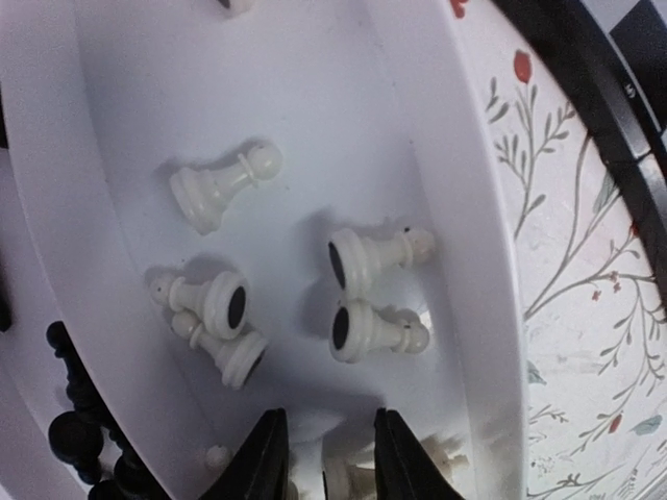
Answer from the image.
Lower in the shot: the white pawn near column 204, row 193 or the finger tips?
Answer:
the finger tips
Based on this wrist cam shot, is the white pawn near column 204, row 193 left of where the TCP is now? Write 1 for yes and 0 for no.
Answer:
1
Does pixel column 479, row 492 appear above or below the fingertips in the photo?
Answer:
below
